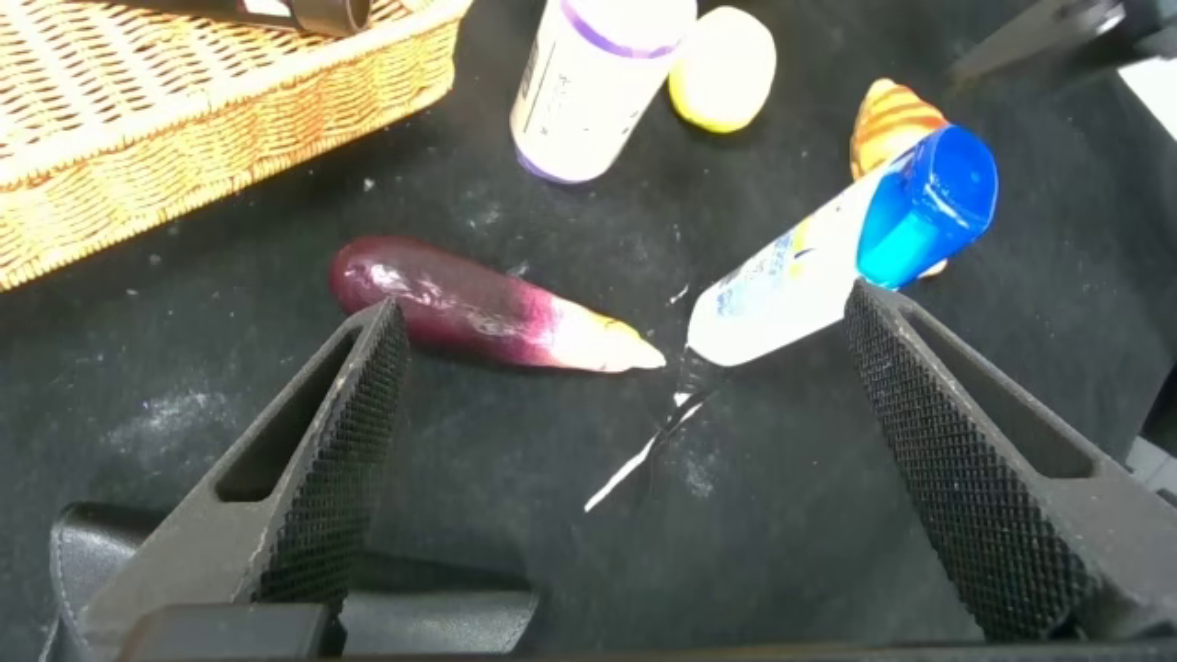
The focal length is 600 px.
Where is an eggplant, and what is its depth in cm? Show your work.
Pixel: (468, 308)
Opposite edges: (332, 259), (631, 369)
Apparent span = √((631 - 332)² + (369 - 259)²) = 319 px
Physical span ≈ 15.3 cm
Distance = focal length × physical span / apparent span = 600 × 15.3 / 319 = 28.8 cm
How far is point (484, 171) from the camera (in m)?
0.334
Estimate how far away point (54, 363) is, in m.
0.241
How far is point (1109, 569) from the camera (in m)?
0.065
